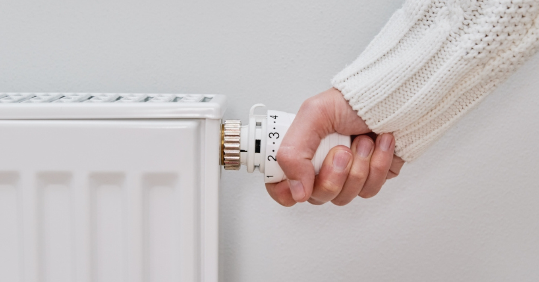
Input: What's the camera depth reading for the white plastic dial at (271, 140)?
a: 0.441 metres
b: 0.224 metres
c: 0.114 metres
Output: a
Input: From the camera's point of view, is the point at (175, 241) more than 0.55 metres away?
a: Yes
b: No
Output: b
Input: Find the depth of the point at (58, 130).
a: 0.420 metres
b: 0.231 metres
Output: a
Input: How far does the point at (376, 60) lie from the point of view of this shot?
a: 0.255 metres
b: 0.776 metres
c: 0.147 metres
d: 0.445 metres
Output: d
Input: Find the distance between the white plastic dial at (271, 140) and the point at (58, 130).
a: 0.091 metres
b: 0.150 metres
Output: b
